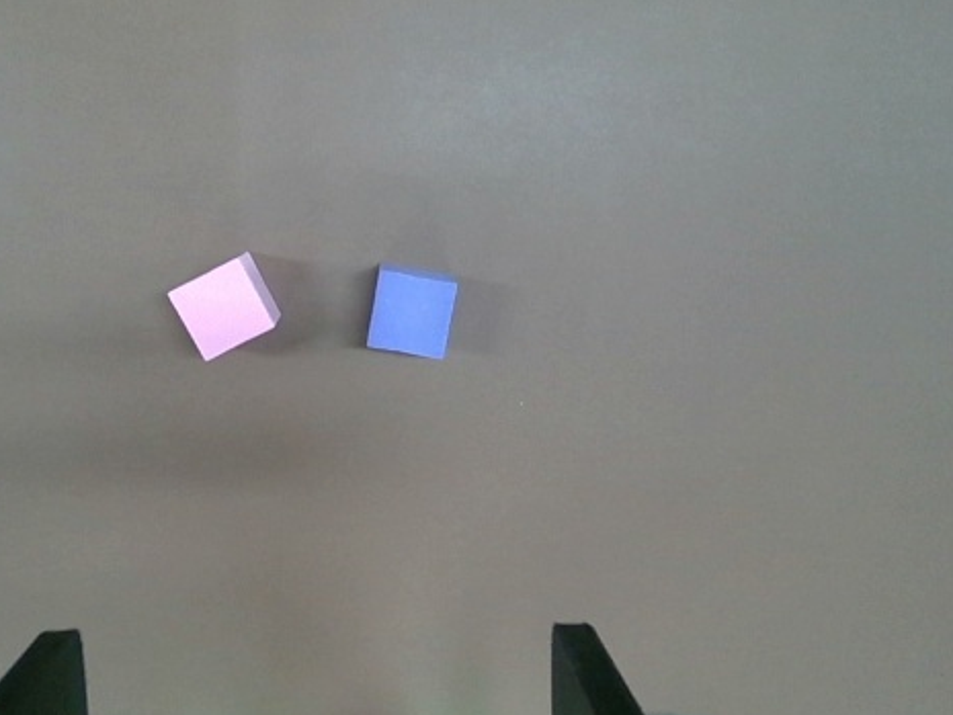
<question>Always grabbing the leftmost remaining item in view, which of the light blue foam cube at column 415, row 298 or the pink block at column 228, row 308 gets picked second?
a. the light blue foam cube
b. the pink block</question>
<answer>a</answer>
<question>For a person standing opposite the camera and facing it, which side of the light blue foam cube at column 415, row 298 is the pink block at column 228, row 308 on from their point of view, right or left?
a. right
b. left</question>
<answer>a</answer>
